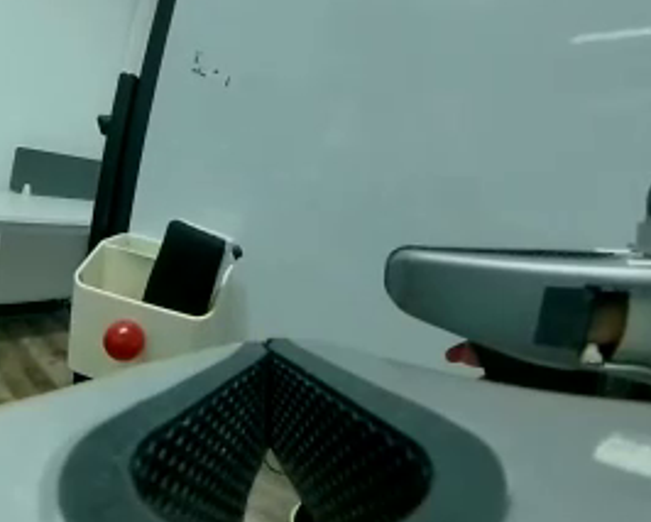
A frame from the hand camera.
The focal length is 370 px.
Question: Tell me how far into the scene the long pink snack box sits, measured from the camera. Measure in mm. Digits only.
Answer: Not in this picture.

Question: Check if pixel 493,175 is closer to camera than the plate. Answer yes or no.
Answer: Not found.

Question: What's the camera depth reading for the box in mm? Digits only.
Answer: 310

